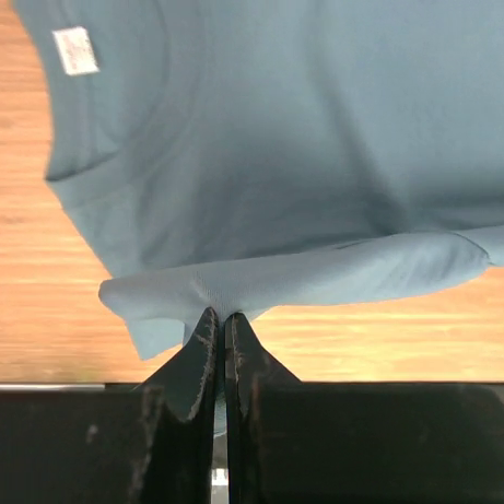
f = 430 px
Would you mind estimating how wide the white neck label is? (Unit: inches) Tell me briefly.

0.9 in wide.

How far does the blue-teal t-shirt lie from the point of view of this shot? (Unit: inches) Tell me briefly.

Roughly 11.5 in from the viewpoint.

